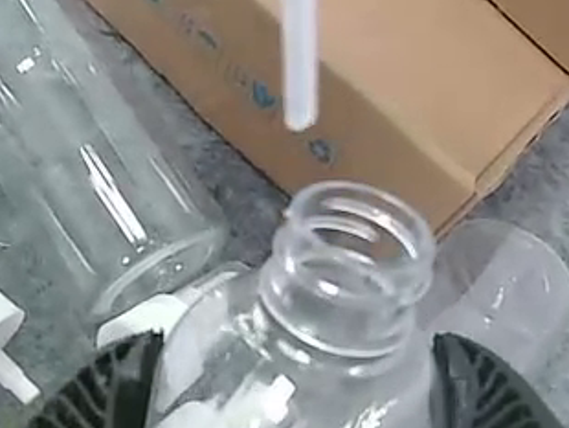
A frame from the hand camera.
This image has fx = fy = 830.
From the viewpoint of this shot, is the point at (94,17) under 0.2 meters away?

No

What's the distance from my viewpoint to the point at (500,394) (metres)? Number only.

0.111

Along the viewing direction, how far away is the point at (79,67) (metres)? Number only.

0.223

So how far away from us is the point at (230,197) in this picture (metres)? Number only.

0.235

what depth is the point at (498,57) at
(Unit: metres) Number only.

0.309

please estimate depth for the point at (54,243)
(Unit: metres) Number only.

0.213

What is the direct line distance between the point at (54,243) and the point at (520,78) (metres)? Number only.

0.183

